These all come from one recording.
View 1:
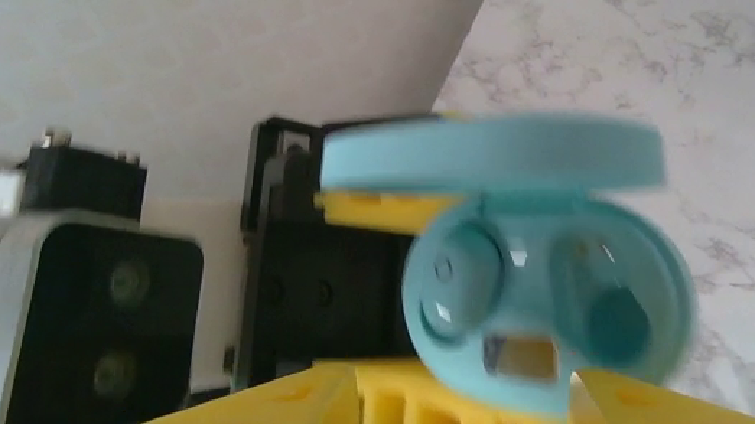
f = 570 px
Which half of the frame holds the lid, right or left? right
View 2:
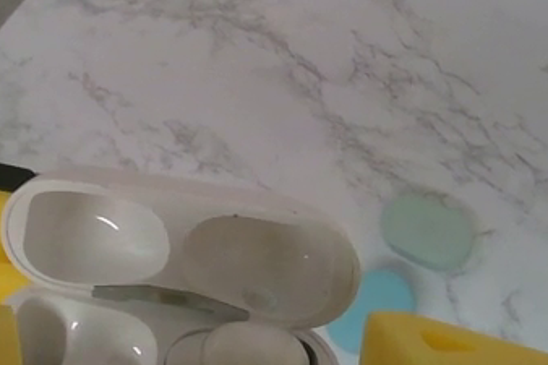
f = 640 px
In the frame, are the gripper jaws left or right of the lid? right
